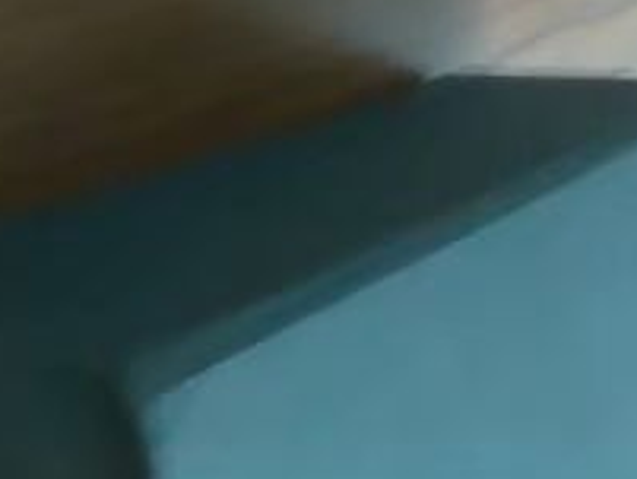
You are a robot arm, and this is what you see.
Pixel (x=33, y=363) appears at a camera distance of 13.5 cm.
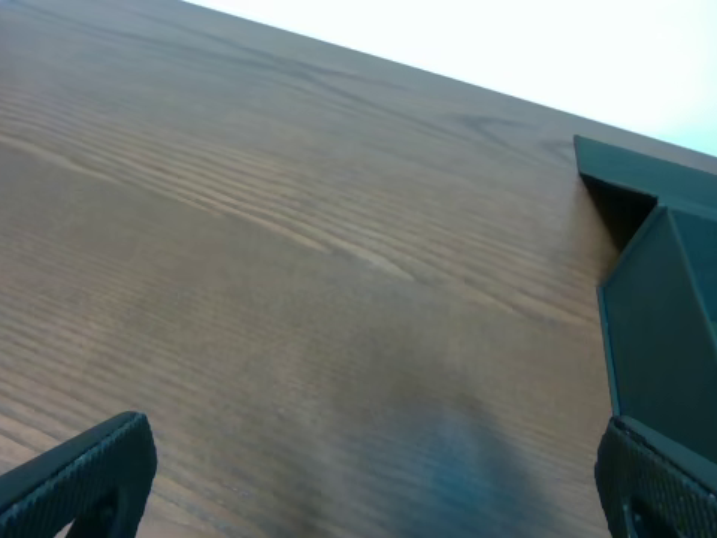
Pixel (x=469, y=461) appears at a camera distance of 24.0 cm.
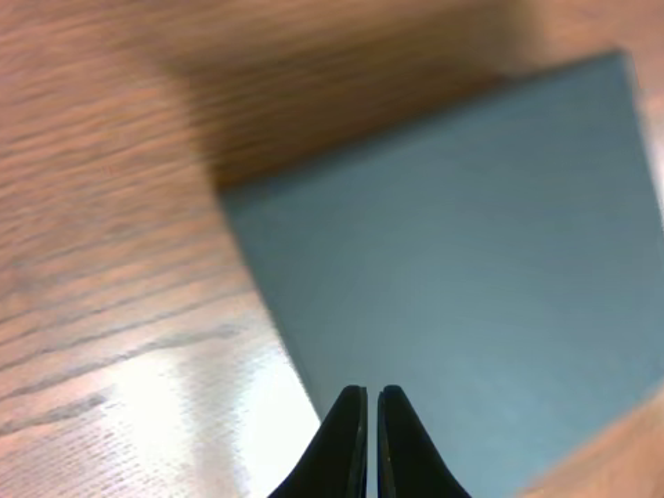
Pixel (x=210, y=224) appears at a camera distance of 24.5 cm.
